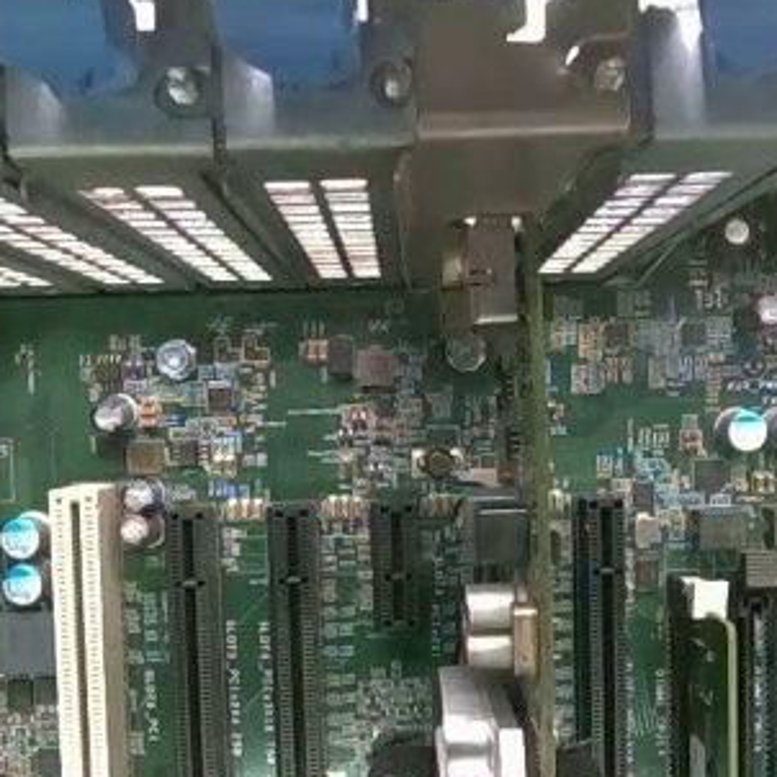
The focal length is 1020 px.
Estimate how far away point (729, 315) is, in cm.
20.8
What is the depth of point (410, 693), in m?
0.209
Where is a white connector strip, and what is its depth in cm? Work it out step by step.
Location: (86, 567)
Edges: (59, 694), (123, 691)
Apparent size = sqrt((123 - 59)^2 + (694 - 691)^2) = 64 px
Physical size ≈ 1.2 cm
Distance from the camera = focal length * physical size / apparent size = 1020 * 1.2 / 64 = 19.1 cm
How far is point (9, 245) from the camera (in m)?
0.146
